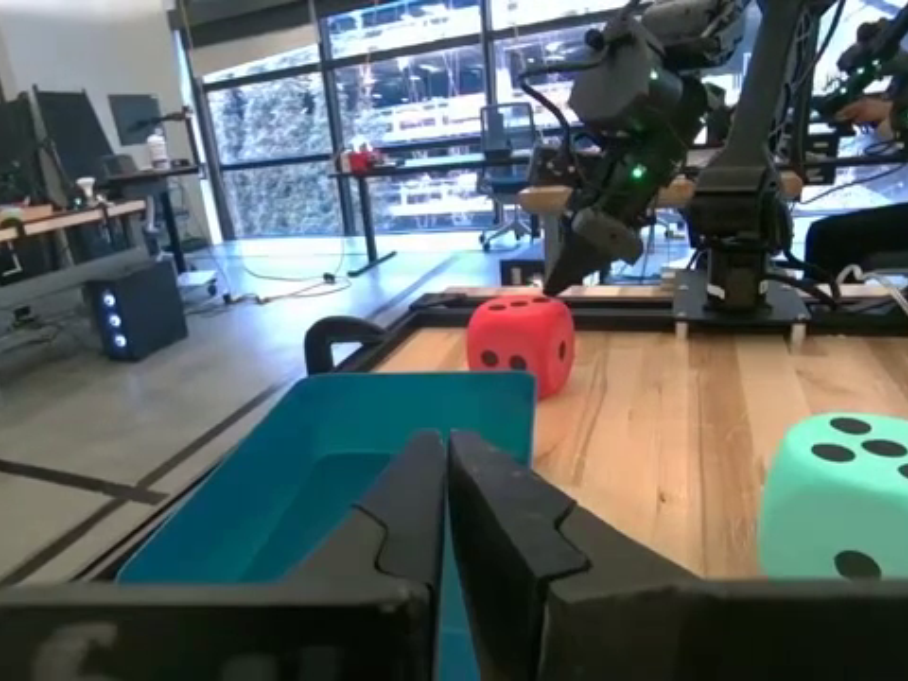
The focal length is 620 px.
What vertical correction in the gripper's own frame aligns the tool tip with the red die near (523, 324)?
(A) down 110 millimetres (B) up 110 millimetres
A
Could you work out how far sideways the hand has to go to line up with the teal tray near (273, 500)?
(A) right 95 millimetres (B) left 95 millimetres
B
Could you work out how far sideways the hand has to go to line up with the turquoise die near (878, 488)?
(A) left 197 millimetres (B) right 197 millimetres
B
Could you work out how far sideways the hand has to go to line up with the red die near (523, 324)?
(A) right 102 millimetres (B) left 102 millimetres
A
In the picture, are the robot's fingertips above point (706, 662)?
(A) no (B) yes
B
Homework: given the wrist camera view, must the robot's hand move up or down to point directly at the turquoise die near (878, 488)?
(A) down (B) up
A
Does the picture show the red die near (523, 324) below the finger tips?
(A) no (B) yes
A
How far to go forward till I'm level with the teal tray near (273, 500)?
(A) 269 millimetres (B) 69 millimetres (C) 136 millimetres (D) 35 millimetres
A
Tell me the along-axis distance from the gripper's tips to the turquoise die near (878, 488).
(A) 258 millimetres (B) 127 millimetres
B
